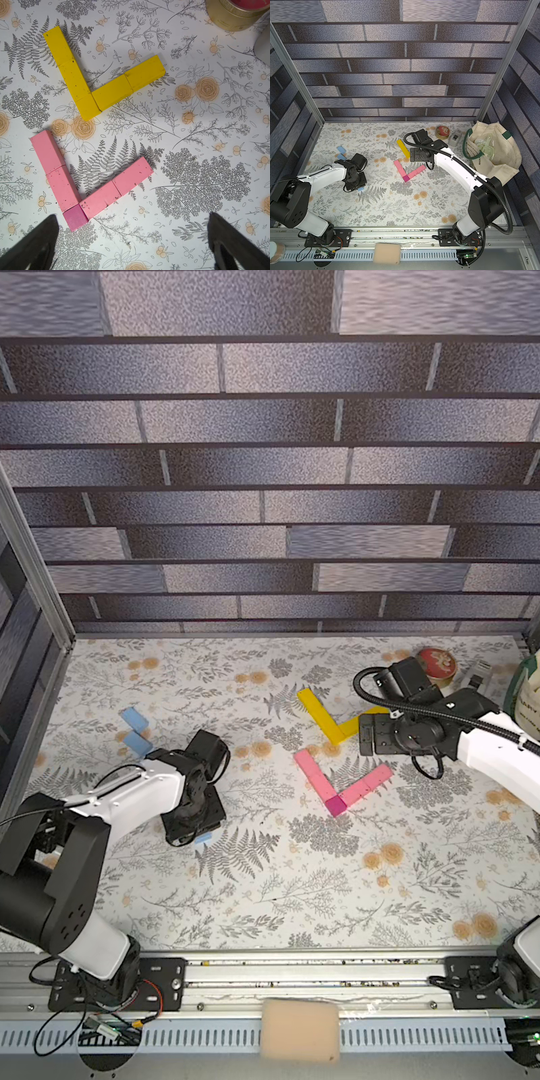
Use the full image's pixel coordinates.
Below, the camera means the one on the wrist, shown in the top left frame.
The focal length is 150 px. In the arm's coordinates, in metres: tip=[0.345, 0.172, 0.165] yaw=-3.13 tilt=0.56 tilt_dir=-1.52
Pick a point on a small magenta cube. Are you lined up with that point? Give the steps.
Small magenta cube: at (75, 218)
Where the gripper would land: (134, 180)
Error right in the image ≈ -0.091 m
Error up in the image ≈ -0.056 m
Image right, in the arm's axes = (cos(yaw), sin(yaw)) = (cos(-3.13), sin(-3.13)) = (-1.000, -0.012)
Image up, in the arm's axes = (-sin(yaw), cos(yaw)) = (0.012, -1.000)
Move = error right · image right + error up · image up = -0.091 · (-1.000, -0.012) + (-0.056) · (0.012, -1.000) = (0.090, 0.057) m
New position = tip + move = (0.345, 0.172) + (0.090, 0.057) = (0.435, 0.229) m
Length of the move = √(0.090² + 0.057²) = 0.107 m
Lined up (within 0.02 m)? 0.107 ≥ 0.02, so no
